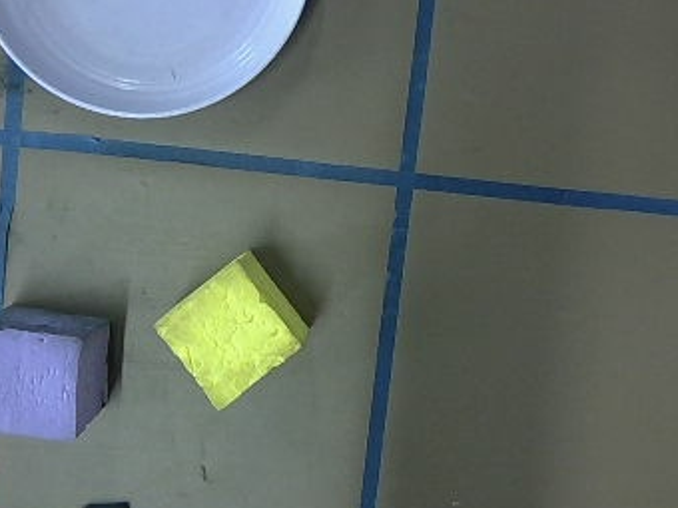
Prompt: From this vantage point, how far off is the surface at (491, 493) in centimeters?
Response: It's 58.4 centimetres away.

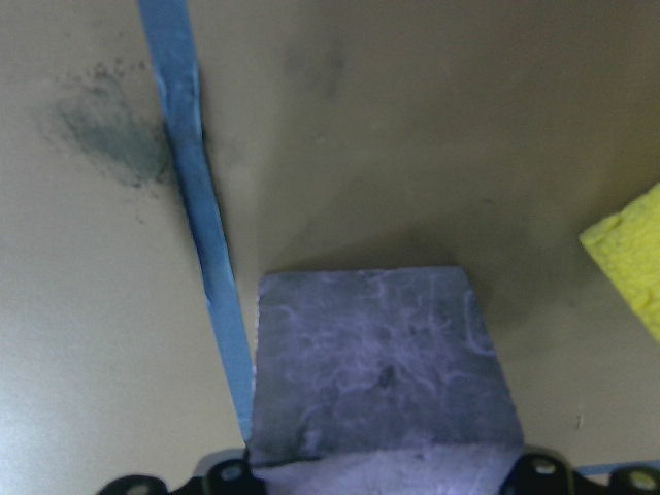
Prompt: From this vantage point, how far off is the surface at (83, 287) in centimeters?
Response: It's 14.4 centimetres away.

